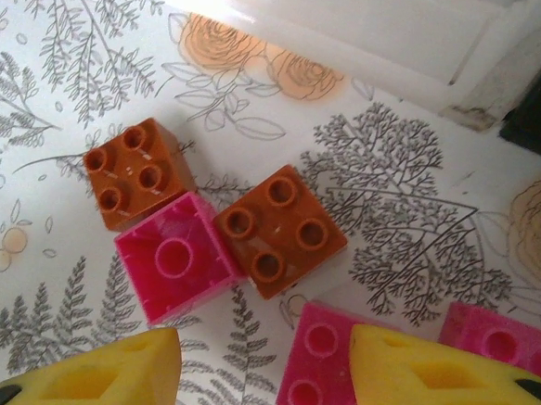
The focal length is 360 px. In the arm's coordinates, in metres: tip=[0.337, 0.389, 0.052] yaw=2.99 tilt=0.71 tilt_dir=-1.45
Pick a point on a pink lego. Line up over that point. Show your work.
Pink lego: pixel (318, 378)
Going straight down, the gripper lands at: (285, 331)
Offset right in the image ≈ 0.013 m
Offset up in the image ≈ -0.010 m
Image right, in the arm's axes = (cos(yaw), sin(yaw)) = (cos(2.99), sin(2.99)) = (-0.989, 0.151)
Image up, in the arm's axes = (-sin(yaw), cos(yaw)) = (-0.151, -0.989)
Move = offset right * image right + offset up * image up = 0.013 * (-0.989, 0.151) + (-0.010) * (-0.151, -0.989) = (-0.011, 0.012) m
Target = tip + move = (0.337, 0.389) + (-0.011, 0.012) = (0.326, 0.401) m
Distance to move = sqrt((-0.011)^2 + 0.012^2) = 0.016 m
Already lined up (within 0.02 m)? 0.016 < 0.02, so yes
